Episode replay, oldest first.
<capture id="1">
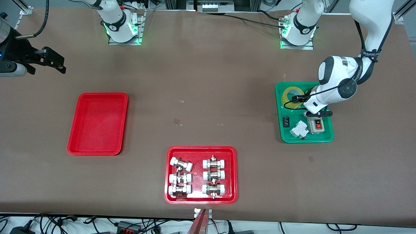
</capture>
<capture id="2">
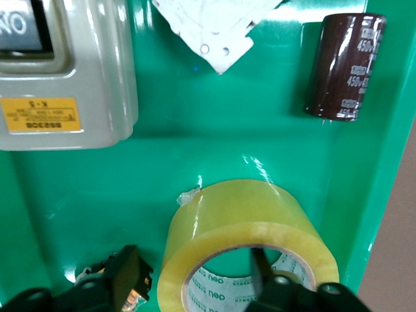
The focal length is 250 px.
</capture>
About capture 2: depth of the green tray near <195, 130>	6.3 in
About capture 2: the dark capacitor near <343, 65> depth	4.9 in
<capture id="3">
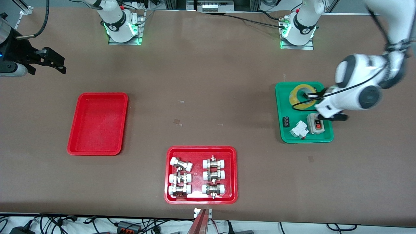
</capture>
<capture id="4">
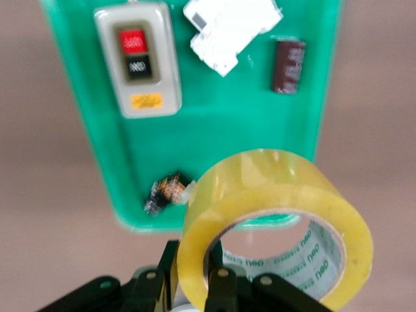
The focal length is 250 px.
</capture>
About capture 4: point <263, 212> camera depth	4.9 in
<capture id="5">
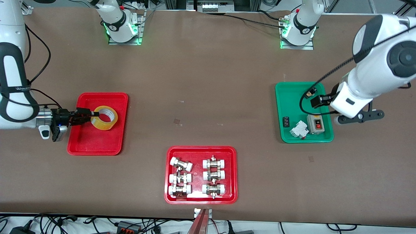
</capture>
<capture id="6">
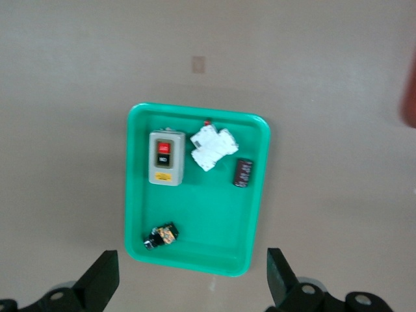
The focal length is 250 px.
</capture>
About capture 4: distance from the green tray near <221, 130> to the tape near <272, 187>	7.9 in
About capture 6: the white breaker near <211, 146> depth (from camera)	17.8 in
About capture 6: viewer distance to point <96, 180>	21.1 in
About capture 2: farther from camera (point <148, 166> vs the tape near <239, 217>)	point <148, 166>
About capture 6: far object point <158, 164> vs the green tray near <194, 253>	the green tray near <194, 253>
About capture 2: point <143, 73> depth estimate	5.7 in
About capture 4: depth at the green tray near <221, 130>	12.4 in
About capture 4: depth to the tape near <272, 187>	4.7 in
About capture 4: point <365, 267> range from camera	5.4 in
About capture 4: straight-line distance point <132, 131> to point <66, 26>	5.0 in
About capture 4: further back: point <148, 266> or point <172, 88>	point <148, 266>
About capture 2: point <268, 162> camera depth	6.7 in
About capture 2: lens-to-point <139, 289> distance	7.0 in
